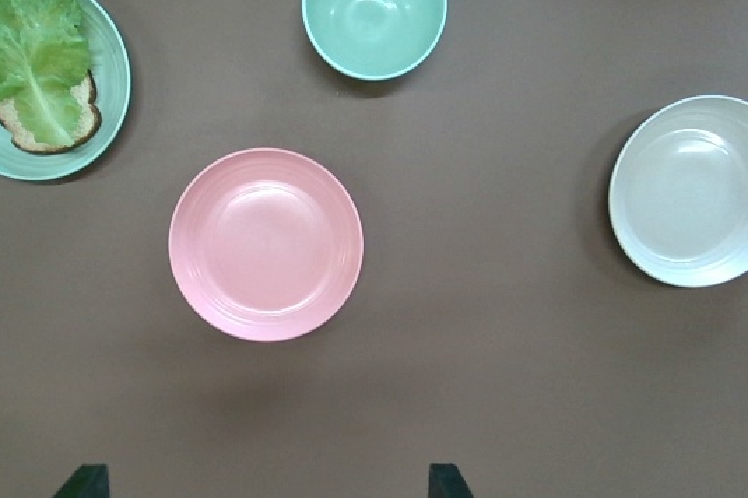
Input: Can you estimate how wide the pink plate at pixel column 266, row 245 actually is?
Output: 0.200 meters
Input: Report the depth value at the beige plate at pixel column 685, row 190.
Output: 0.573 meters
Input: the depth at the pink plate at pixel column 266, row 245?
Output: 0.575 meters
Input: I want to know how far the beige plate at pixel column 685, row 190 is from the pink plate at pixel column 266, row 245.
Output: 0.451 meters
